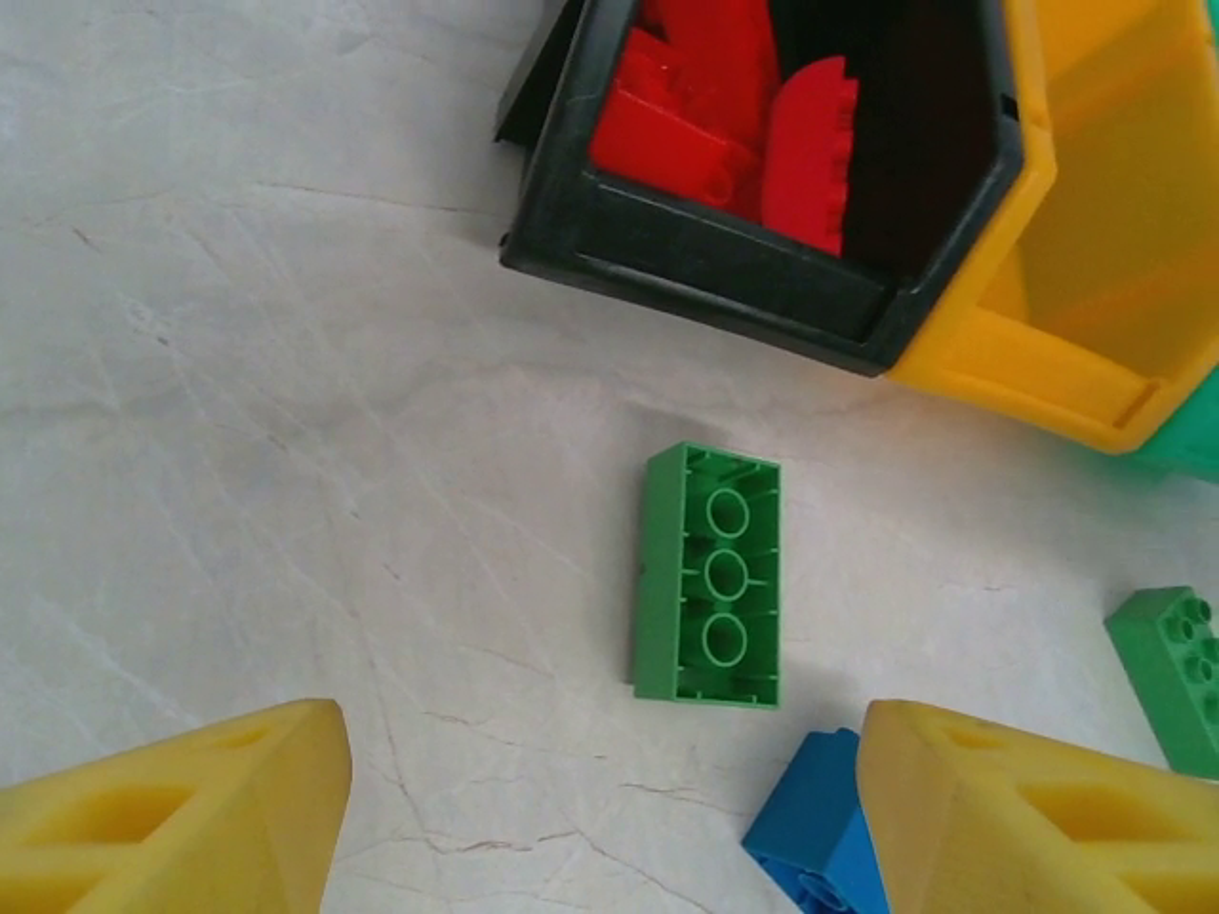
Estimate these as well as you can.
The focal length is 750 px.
With respect to the picture, does the small green studded plastic brick near <709, 585> head down or up to reach the blue brick near <810, 842>? -> down
Can you confirm whether the small green studded plastic brick near <709, 585> is narrower than 0.02m? Reply YES or NO. -> NO
To be horizontally centred in the wrist-camera photo, does the blue brick near <810, 842> need to move right or left? -> left
